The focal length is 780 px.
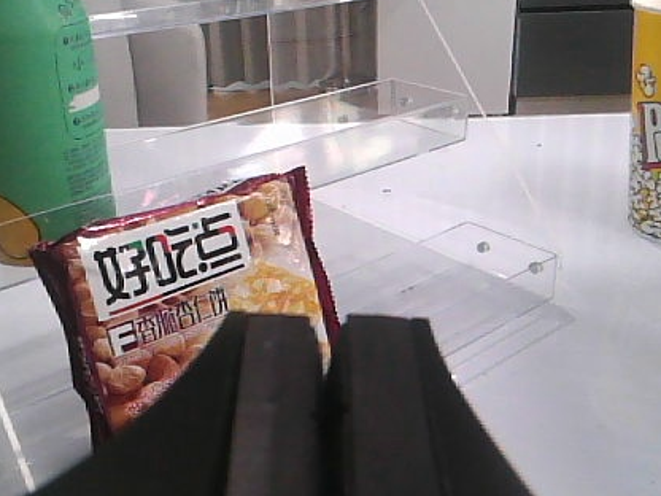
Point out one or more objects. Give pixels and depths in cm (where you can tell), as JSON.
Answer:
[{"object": "red-brown snack packet", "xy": [191, 285], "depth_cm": 36.5}, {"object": "clear acrylic shelf", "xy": [344, 110]}, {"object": "green bottle", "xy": [16, 72], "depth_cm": 33.5}]

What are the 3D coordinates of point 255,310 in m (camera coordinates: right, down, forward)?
(-0.038, 0.031, 0.390)

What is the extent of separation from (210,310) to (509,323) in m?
0.22

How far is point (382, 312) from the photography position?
0.53 metres

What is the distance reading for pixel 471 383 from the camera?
0.45 metres

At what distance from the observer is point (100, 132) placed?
0.37 m

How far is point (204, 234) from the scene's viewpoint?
0.37m

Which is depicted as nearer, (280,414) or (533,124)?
(280,414)

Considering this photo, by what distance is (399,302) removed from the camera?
534 millimetres

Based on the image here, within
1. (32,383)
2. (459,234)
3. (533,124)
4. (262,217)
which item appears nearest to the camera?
(262,217)

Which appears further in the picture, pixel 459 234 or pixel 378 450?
pixel 459 234

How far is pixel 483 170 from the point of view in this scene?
2.488 feet

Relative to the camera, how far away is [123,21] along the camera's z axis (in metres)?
0.43

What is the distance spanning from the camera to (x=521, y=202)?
0.68m

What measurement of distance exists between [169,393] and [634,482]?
1.107 feet

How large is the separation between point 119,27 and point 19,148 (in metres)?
0.12

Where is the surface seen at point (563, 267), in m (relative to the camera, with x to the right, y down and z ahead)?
(0.169, 0.014, 0.569)

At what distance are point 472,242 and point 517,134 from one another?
28.8 centimetres
